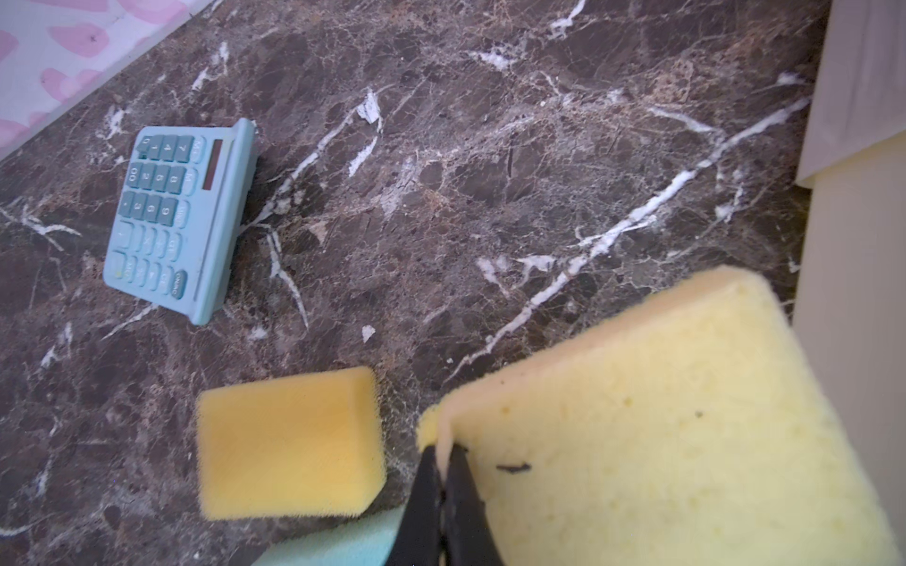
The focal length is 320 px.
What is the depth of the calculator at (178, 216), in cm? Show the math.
Actual size ≈ 11.9 cm
Opposite edges: (158, 304), (199, 127)
Size in the image = √((199 - 158)² + (304 - 127)²) = 182 px
Distance = focal length · actual size / size in the image = 320 · 11.9 / 182 = 20.9 cm
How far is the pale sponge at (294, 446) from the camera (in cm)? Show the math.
Actual size ≈ 11.0 cm
Opposite edges: (198, 457), (381, 438)
Size in the image = √((381 - 198)² + (457 - 438)²) = 184 px
Distance = focal length · actual size / size in the image = 320 · 11.0 / 184 = 19.1 cm
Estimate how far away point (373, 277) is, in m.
0.207
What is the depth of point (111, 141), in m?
0.273
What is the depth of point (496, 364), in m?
0.185
